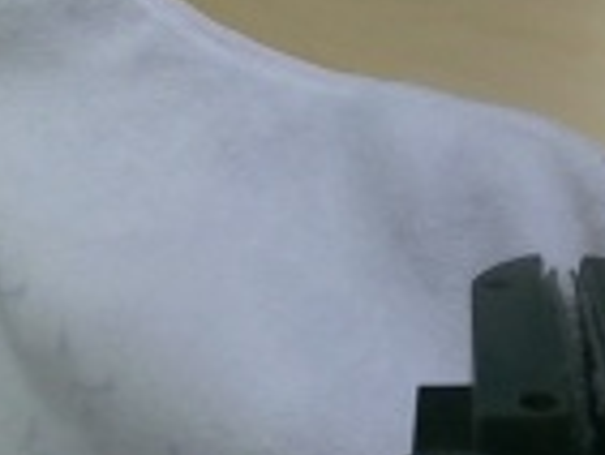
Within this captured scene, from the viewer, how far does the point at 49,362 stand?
214 millimetres

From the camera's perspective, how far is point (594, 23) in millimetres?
455

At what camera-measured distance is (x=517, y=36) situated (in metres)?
0.468

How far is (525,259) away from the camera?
0.113 meters

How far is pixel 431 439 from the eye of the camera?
0.273ft

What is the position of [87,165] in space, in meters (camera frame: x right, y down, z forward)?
(-0.051, -0.015, 0.246)

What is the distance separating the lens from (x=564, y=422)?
7.5 cm

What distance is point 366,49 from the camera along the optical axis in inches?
19.82

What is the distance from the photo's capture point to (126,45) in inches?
10.51

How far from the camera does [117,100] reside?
255mm
